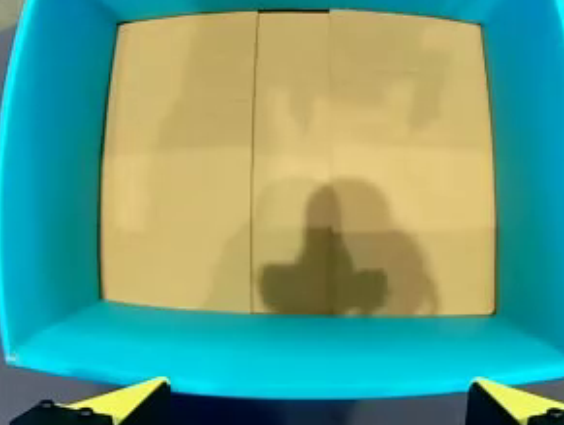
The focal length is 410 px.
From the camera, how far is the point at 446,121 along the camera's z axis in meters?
0.331

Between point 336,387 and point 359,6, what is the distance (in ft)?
1.030

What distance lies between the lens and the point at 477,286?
0.322 metres

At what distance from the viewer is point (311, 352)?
250 millimetres

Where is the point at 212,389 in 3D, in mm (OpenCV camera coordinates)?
(-39, 94, 204)

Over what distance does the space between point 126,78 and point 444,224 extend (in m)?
0.319

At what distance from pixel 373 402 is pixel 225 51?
34.2 cm

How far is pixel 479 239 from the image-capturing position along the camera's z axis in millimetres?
324

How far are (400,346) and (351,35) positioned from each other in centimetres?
26.4

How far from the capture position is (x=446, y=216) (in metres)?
0.328

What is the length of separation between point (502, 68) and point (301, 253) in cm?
23.5

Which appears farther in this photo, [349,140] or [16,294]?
[349,140]

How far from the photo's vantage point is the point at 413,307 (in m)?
0.326

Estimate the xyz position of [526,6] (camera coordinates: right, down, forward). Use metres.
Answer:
(0.177, -0.158, 0.239)

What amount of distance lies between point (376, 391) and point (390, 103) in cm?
23.8

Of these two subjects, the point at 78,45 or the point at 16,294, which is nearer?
the point at 16,294

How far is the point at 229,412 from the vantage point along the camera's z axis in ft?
1.117

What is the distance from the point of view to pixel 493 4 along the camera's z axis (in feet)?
0.959

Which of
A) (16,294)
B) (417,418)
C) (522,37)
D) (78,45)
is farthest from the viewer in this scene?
(417,418)

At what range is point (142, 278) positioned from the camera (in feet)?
1.148

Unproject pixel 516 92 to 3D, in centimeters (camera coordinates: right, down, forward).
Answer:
(18.2, -9.7, 27.5)

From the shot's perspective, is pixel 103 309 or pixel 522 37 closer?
pixel 522 37

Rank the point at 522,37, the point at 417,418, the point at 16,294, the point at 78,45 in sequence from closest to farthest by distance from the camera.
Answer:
1. the point at 16,294
2. the point at 522,37
3. the point at 78,45
4. the point at 417,418
